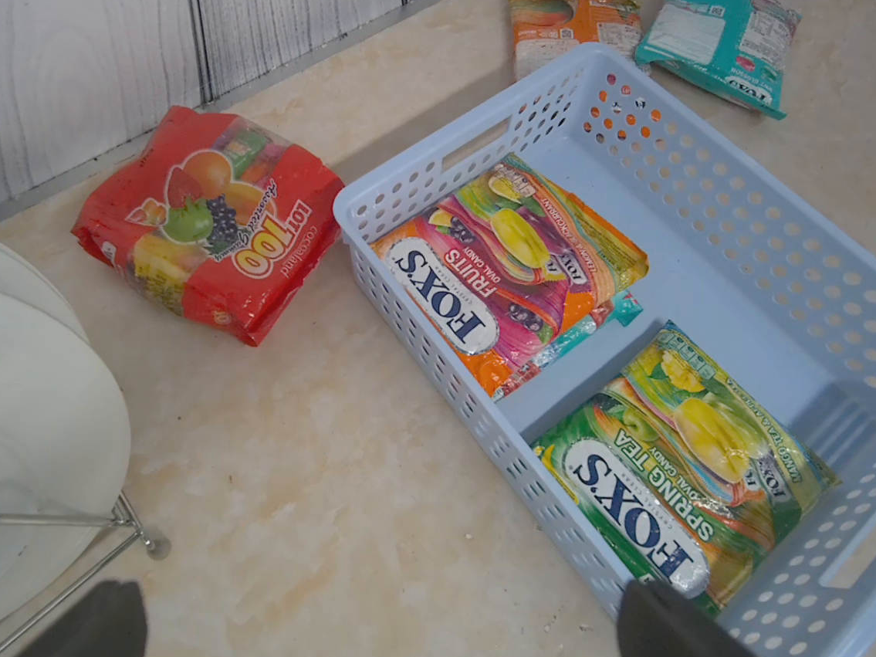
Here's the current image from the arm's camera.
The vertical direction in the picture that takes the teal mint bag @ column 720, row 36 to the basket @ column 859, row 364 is down.
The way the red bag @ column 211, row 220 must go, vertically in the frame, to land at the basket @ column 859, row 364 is down.
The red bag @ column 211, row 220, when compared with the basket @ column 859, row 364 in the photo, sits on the left.
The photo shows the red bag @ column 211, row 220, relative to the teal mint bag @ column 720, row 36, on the left.
